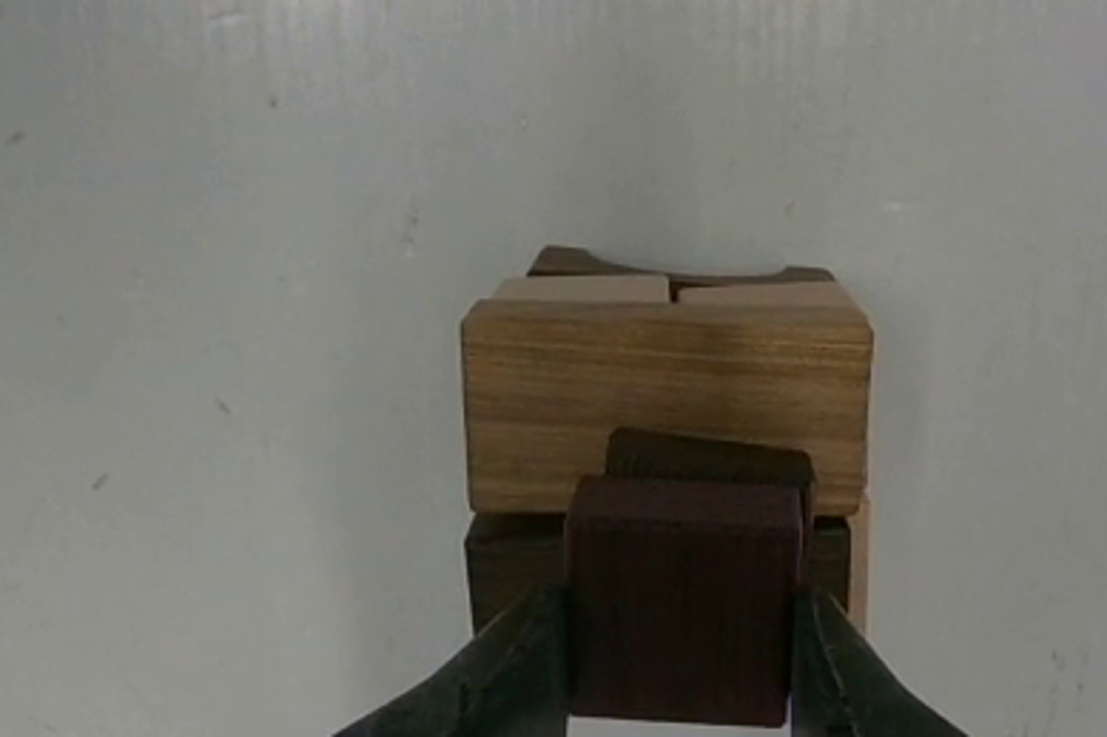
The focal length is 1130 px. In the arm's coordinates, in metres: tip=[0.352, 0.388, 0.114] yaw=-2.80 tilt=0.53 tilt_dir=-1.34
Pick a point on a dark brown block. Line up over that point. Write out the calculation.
Dark brown block: pixel (684, 598)
Going straight down, the gripper lands at: (679, 602)
Error right in the image ≈ 0.001 m
Error up in the image ≈ 0.001 m
Image right, in the arm's axes = (cos(yaw), sin(yaw)) = (cos(-2.80), sin(-2.80)) = (-0.942, -0.335)
Image up, in the arm's axes = (-sin(yaw), cos(yaw)) = (0.335, -0.942)
Move = error right × image right + error up × image up = 0.001 × (-0.942, -0.335) + 0.001 × (0.335, -0.942) = (-0.001, -0.001) m
Goal = tip + move = (0.352, 0.388) + (-0.001, -0.001) = (0.351, 0.387) m
Length of the move = √((-0.001)² + (-0.001)²) = 0.001 m
Lined up already (within 0.02 m)? 0.001 < 0.02, so yes
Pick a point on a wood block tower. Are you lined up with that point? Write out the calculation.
Wood block tower: pixel (670, 379)
Going straight down, the gripper lands at: (679, 602)
Error right in the image ≈ -0.001 m
Error up in the image ≈ 0.025 m
Image right, in the arm's axes = (cos(yaw), sin(yaw)) = (cos(-2.80), sin(-2.80)) = (-0.942, -0.335)
Image up, in the arm's axes = (-sin(yaw), cos(yaw)) = (0.335, -0.942)
Move = error right × image right + error up × image up = -0.001 × (-0.942, -0.335) + 0.025 × (0.335, -0.942) = (0.009, -0.023) m
Goal = tip + move = (0.352, 0.388) + (0.009, -0.023) = (0.361, 0.365) m
Length of the move = √(0.009² + (-0.023)²) = 0.025 m
Lined up (within 0.02 m)? 0.025 ≥ 0.02, so no
